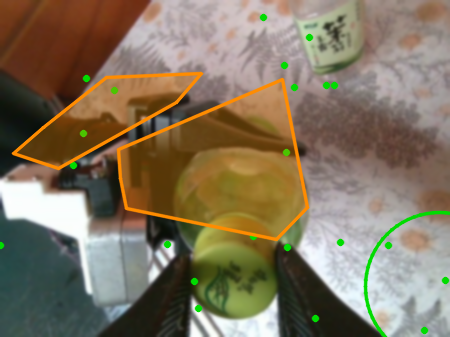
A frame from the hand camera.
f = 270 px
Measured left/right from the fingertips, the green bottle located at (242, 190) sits 0.5 cm to the right.
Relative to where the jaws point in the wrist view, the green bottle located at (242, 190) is 1.1 cm up.
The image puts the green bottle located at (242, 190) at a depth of 11.7 cm.
